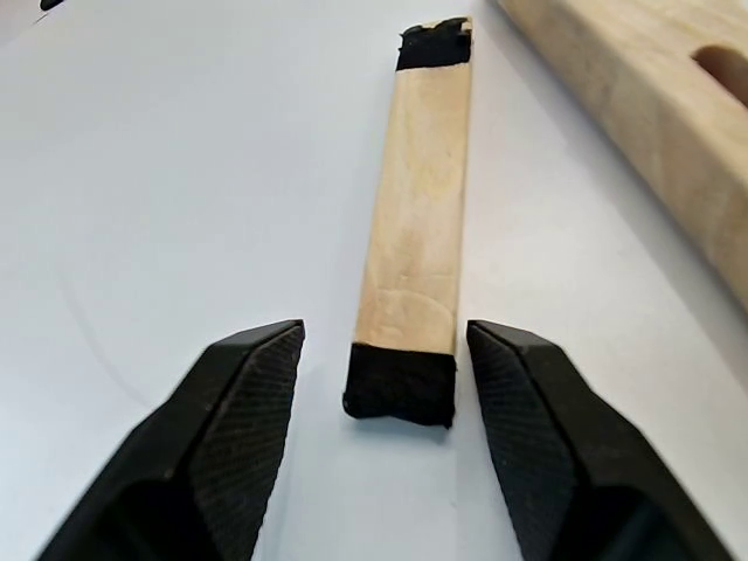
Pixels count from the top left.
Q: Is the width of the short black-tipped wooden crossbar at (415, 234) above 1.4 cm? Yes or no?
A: Yes.
